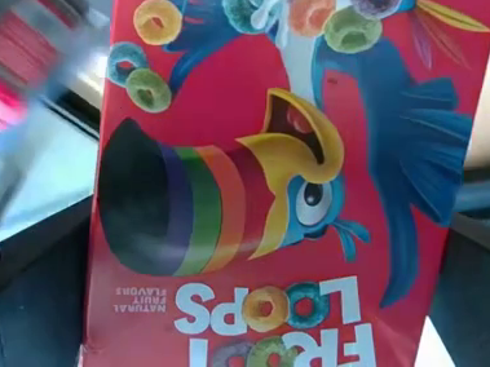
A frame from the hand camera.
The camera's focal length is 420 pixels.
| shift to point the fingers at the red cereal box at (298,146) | Right: 1 centimeter, then up: 3 centimeters. |
